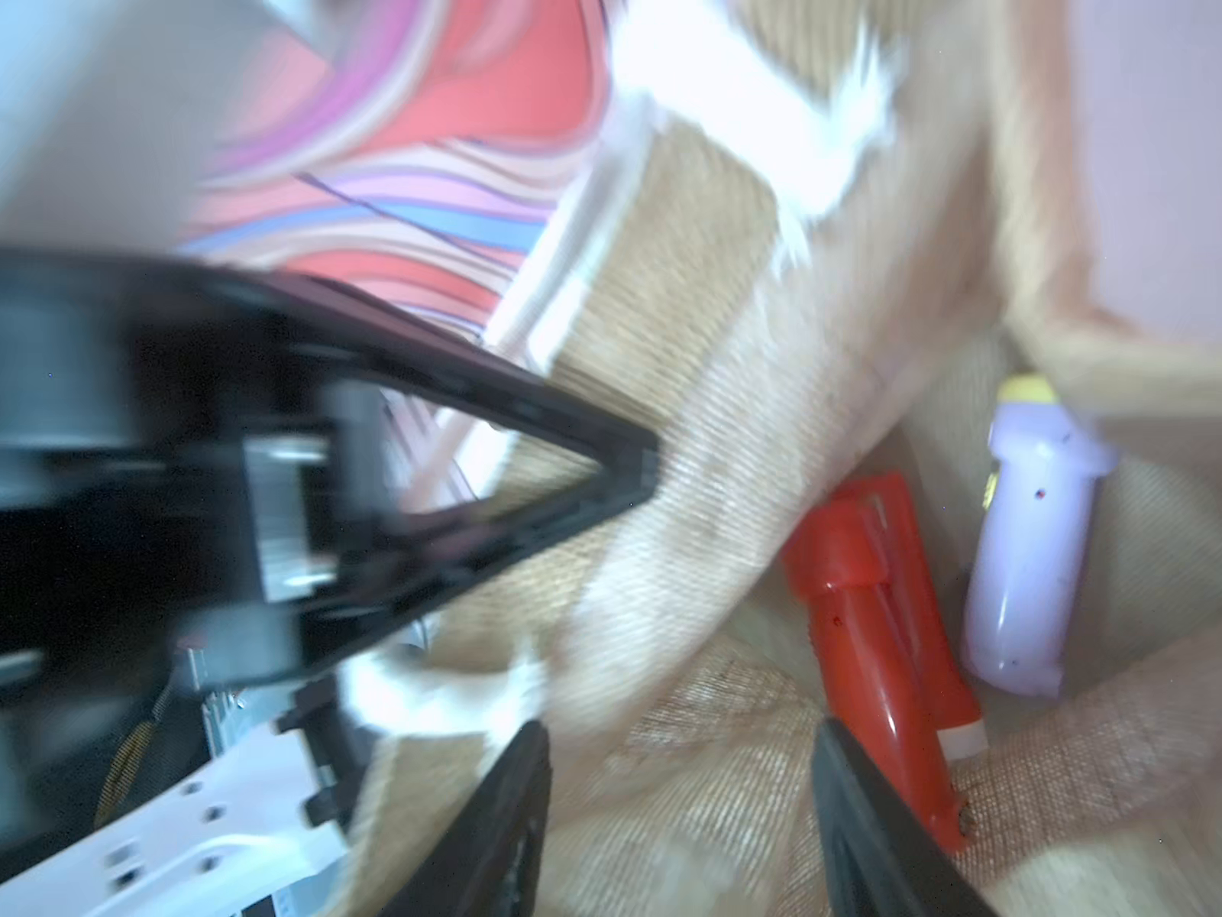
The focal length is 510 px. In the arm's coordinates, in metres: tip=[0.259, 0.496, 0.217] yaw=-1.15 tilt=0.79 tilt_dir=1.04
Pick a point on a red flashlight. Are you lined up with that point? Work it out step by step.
Red flashlight: at (884, 636)
Going straight down, the gripper lands at: (850, 641)
Offset right in the image ≈ 0.012 m
Offset up in the image ≈ 0.002 m
Image right, in the arm's axes = (cos(yaw), sin(yaw)) = (cos(-1.15), sin(-1.15)) = (0.408, -0.913)
Image up, in the arm's axes = (-sin(yaw), cos(yaw)) = (0.913, 0.408)
Move = offset right * image right + offset up * image up = 0.012 * (0.408, -0.913) + 0.002 * (0.913, 0.408) = (0.007, -0.010) m
Goal = tip + move = (0.259, 0.496) + (0.007, -0.010) = (0.266, 0.486) m
Distance to move = sqrt(0.007^2 + (-0.010)^2) = 0.012 m
Lined up (within 0.02 m)? 0.012 < 0.02, so yes
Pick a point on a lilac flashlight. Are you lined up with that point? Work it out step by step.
Lilac flashlight: at (1025, 555)
Going straight down, the gripper lands at: (850, 641)
Offset right in the image ≈ 0.063 m
Offset up in the image ≈ 0.032 m
Image right, in the arm's axes = (cos(yaw), sin(yaw)) = (cos(-1.15), sin(-1.15)) = (0.408, -0.913)
Image up, in the arm's axes = (-sin(yaw), cos(yaw)) = (0.913, 0.408)
Move = offset right * image right + offset up * image up = 0.063 * (0.408, -0.913) + 0.032 * (0.913, 0.408) = (0.055, -0.044) m
Goal = tip + move = (0.259, 0.496) + (0.055, -0.044) = (0.314, 0.452) m
Distance to move = sqrt(0.055^2 + (-0.044)^2) = 0.070 m
Lined up (within 0.02 m)? 0.070 >= 0.02, so no
